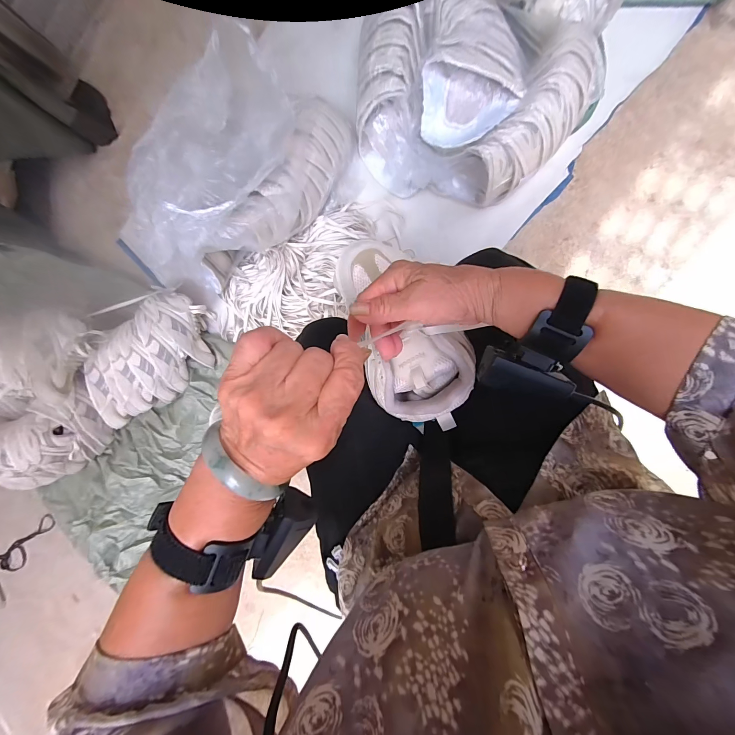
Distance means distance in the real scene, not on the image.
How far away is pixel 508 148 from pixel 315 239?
427 millimetres

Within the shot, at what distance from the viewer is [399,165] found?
2.218ft

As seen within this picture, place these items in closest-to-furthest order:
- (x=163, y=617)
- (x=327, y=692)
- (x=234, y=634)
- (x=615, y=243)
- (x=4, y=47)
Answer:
(x=327, y=692)
(x=163, y=617)
(x=234, y=634)
(x=615, y=243)
(x=4, y=47)

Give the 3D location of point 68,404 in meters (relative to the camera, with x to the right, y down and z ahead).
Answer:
(-0.695, 0.086, 0.769)

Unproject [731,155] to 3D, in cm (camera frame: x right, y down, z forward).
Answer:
(77.9, -45.2, 68.5)

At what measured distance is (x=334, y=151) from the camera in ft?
2.287

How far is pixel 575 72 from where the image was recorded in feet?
1.929

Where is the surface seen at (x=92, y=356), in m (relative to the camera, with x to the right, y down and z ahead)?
(-0.635, -0.027, 0.762)

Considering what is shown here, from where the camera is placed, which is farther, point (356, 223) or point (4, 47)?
point (4, 47)

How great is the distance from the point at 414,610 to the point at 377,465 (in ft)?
0.576

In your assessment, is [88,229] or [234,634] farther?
[88,229]

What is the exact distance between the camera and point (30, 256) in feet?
2.876

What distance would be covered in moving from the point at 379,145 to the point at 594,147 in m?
0.480

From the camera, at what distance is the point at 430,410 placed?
341 millimetres

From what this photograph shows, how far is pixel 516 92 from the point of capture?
59.4 centimetres

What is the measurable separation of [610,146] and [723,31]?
35.6 centimetres

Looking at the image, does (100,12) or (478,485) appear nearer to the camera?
(478,485)

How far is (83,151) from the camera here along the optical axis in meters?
0.904

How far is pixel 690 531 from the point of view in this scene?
0.182 m

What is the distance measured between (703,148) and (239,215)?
992 millimetres

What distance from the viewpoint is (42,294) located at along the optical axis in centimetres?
90.1

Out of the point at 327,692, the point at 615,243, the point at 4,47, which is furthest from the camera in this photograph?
the point at 4,47

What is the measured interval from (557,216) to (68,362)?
113.6 cm
